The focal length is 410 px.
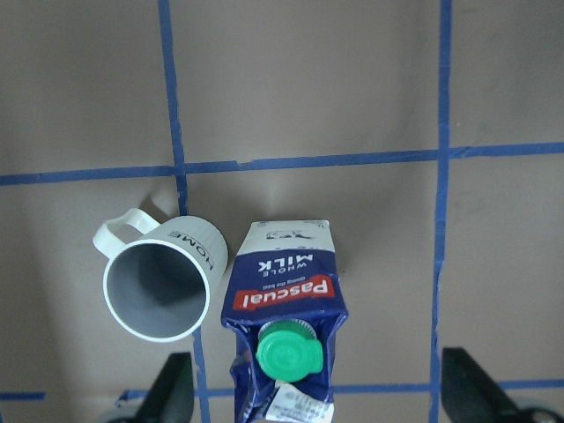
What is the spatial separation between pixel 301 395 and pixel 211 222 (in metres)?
0.215

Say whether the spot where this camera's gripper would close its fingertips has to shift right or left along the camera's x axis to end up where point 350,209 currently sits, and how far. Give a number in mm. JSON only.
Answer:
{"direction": "right", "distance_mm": 51}

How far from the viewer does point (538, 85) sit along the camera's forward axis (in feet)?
1.160

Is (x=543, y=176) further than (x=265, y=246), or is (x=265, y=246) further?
(x=543, y=176)

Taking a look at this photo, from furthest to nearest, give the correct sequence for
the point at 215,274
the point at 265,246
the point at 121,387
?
the point at 121,387
the point at 215,274
the point at 265,246

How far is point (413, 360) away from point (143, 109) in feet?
1.180

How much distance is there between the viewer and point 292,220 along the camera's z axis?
0.390 metres

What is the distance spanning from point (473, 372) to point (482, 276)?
0.300 m

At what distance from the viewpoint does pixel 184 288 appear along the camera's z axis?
15.65 inches

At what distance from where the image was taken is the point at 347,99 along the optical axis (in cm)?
36.3

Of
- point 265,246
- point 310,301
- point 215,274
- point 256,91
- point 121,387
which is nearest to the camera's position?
point 310,301

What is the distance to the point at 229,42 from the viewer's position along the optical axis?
1.170ft

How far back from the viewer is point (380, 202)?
1.254ft

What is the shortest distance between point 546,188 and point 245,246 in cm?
28.1

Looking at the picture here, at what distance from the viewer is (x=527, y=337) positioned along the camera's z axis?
406 millimetres

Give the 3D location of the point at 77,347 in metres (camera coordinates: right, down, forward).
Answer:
(-0.215, 0.142, 0.428)

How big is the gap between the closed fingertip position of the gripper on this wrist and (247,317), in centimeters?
7.1

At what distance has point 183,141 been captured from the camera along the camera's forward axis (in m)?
0.378

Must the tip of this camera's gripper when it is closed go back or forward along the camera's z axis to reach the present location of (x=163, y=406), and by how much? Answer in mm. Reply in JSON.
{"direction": "back", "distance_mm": 49}

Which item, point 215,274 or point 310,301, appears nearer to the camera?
point 310,301

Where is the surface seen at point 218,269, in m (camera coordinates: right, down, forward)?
(-0.056, 0.048, 0.351)

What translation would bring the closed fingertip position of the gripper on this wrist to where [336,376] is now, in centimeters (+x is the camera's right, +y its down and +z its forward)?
(4.3, 11.2, 26.3)

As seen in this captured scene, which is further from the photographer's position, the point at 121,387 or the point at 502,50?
the point at 121,387

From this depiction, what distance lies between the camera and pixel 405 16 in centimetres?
34.5

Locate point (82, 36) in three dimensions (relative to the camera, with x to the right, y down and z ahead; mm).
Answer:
(-177, -156, 361)

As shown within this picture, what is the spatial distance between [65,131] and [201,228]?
158mm

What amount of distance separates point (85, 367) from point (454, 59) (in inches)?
18.53
